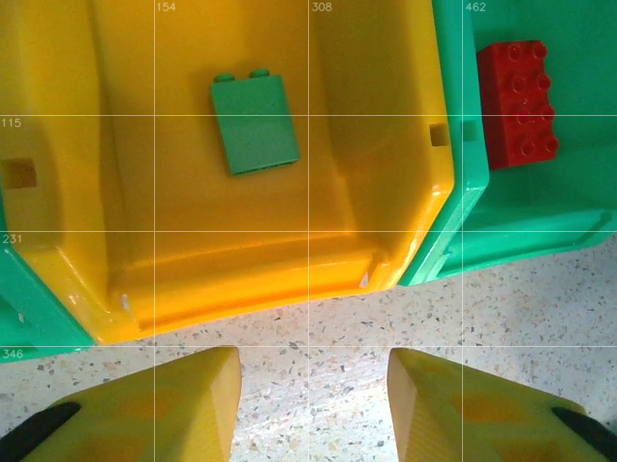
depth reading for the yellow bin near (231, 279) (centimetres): 13.4
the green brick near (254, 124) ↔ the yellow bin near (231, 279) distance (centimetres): 6.9
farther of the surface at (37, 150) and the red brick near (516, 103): red brick near (516, 103)
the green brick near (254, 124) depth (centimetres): 16.1
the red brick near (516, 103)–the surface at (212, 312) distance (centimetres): 18.1
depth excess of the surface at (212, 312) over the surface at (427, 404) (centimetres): 7.8
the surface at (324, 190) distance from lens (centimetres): 18.5
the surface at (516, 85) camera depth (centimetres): 19.1
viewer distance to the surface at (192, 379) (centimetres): 7.2
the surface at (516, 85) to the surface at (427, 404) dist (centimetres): 18.7
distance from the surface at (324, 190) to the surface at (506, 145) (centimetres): 9.8
